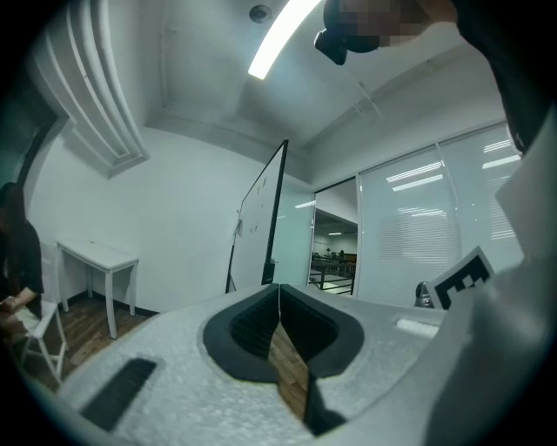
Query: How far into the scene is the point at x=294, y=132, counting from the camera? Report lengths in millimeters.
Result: ~2433 millimeters
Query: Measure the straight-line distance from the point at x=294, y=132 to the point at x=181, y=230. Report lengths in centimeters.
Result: ~268.7 centimeters
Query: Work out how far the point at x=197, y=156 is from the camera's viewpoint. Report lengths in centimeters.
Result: ~161.4 centimeters
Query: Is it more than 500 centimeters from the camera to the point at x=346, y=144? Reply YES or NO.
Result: NO
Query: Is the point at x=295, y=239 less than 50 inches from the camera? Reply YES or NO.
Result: NO
